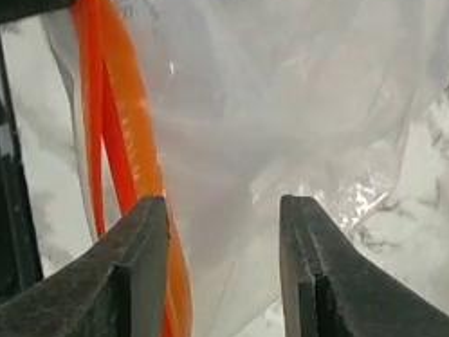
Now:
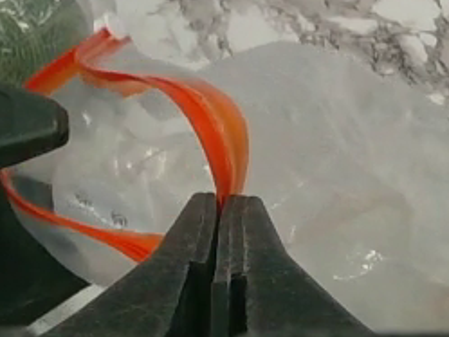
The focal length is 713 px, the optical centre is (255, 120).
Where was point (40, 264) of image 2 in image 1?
moved
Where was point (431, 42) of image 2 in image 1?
out of view
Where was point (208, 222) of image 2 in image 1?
on the gripper
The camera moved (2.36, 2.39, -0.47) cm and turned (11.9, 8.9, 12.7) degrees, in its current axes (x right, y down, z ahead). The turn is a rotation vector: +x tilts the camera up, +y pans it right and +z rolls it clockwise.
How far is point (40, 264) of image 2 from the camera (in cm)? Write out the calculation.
Same point in image 1: it moved, so can't triangulate
Depth ≈ 24.5 cm
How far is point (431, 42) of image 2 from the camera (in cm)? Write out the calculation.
Same point in image 1: out of view, so can't triangulate
Depth ≈ 53.6 cm
